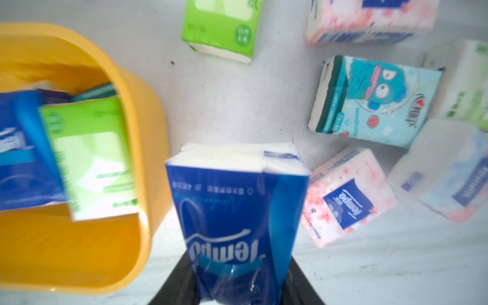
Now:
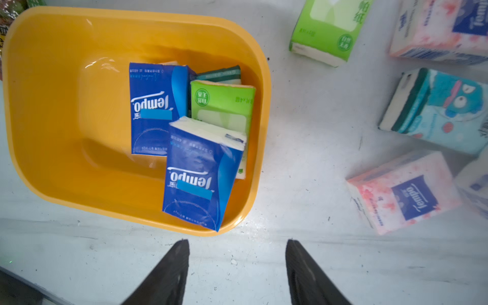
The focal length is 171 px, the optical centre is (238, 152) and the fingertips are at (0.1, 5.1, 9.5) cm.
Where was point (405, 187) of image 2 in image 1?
[337, 195]
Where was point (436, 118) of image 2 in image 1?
[359, 113]
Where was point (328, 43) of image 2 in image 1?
[224, 38]
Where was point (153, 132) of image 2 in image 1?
[11, 181]
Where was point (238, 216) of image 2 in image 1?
[133, 268]
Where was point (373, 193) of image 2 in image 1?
[304, 205]
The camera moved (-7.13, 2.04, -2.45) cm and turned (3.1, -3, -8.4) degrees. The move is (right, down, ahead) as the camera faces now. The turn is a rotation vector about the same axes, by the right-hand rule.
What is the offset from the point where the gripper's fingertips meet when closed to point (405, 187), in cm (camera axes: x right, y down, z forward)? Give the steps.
Match in image 1: (337, 195)
Lens distortion: small
With the camera's turn undone = (337, 195) rotated by (-3.1, 3, 8.4) degrees = (343, 222)
Parallax in x = 343 - 405 = -62 px
Pixels from centre = 343 - 238 = 105 px
Depth = (focal length * move right - pixels from centre * move ahead) / parallax = (171 * (-7.13) - 105 * (-2.45)) / (-62) = (-1219.23 - (-257.25)) / (-62) = -961.98 / (-62) = 15.5 cm
Right of the camera ≈ 15.2 cm
Down from the camera ≈ 3.0 cm
Offset = (right, down, depth) - fingertips = (15.2, 3.0, 15.5) - (0.1, 5.1, 9.5) = (15.1, -2.1, 6.0) cm
Between the fingers? no
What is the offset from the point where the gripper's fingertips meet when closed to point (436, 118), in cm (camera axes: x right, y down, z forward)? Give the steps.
Match in image 1: (359, 113)
Lens distortion: small
With the camera's turn undone = (359, 113) rotated by (-3.1, 3, 8.4) degrees = (376, 140)
Parallax in x = 376 - 436 = -60 px
Pixels from centre = 376 - 238 = 138 px
Depth = (focal length * move right - pixels from centre * move ahead) / parallax = (171 * (-7.13) - 138 * (-2.45)) / (-60) = (-1219.23 - (-338.1)) / (-60) = -881.13 / (-60) = 14.7 cm
Right of the camera ≈ 17.1 cm
Down from the camera ≈ -2.7 cm
Offset = (right, down, depth) - fingertips = (17.1, -2.7, 14.7) - (0.1, 5.1, 9.5) = (17.0, -7.8, 5.2) cm
Between the fingers? no
